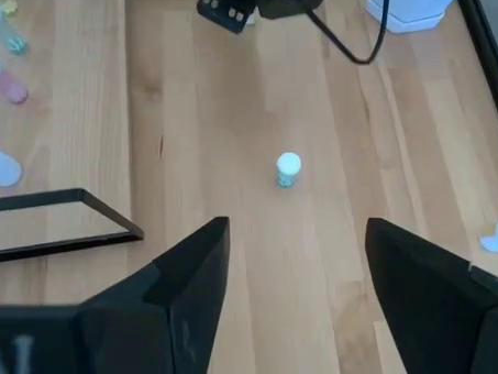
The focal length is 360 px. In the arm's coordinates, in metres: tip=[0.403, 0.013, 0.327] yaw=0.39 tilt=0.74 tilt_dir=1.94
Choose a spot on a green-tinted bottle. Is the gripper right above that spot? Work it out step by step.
Green-tinted bottle: pixel (287, 169)
Spot straight below the gripper: (267, 294)
Error right in the image ≈ 0.022 m
Error up in the image ≈ 0.132 m
Image right, in the arm's axes = (cos(yaw), sin(yaw)) = (cos(0.39), sin(0.39)) = (0.925, 0.380)
Image up, in the arm's axes = (-sin(yaw), cos(yaw)) = (-0.380, 0.925)
Move = error right * image right + error up * image up = 0.022 * (0.925, 0.380) + 0.132 * (-0.380, 0.925) = (-0.030, 0.130) m
New position = tip + move = (0.403, 0.013) + (-0.030, 0.130) = (0.373, 0.143) m
Distance to move = sqrt((-0.030)^2 + 0.130^2) = 0.133 m
Lined up (within 0.02 m)? 0.133 >= 0.02, so no
